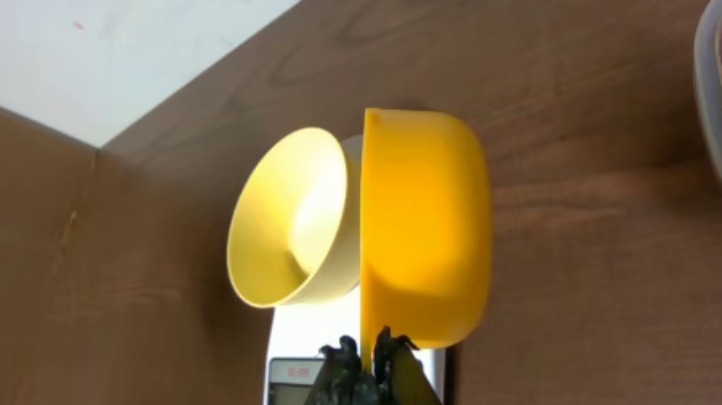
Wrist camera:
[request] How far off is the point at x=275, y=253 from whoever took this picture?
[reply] 0.376m or so.
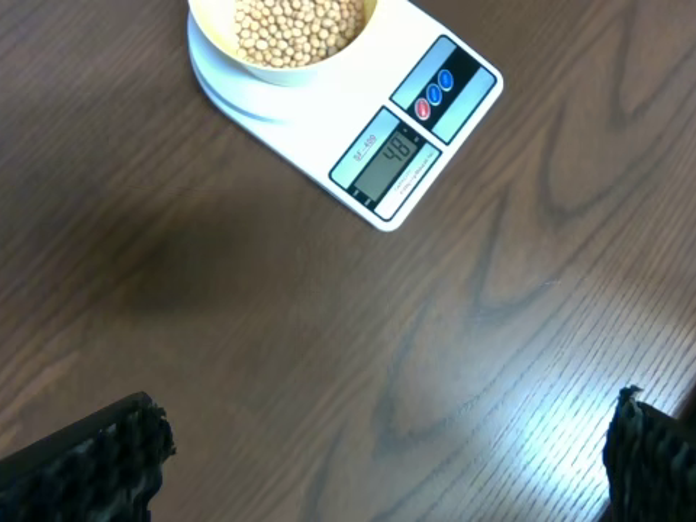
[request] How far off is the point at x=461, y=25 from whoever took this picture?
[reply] 0.373m or so.
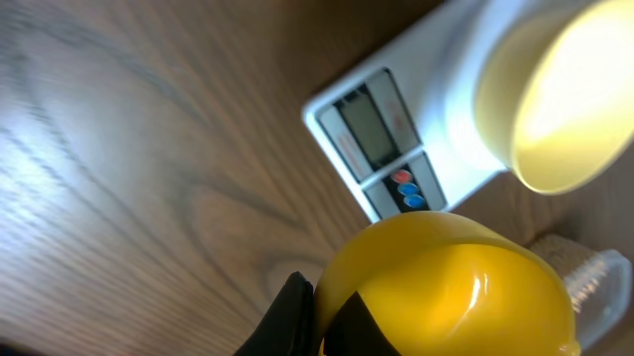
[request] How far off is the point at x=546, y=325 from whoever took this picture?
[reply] 0.099m or so.
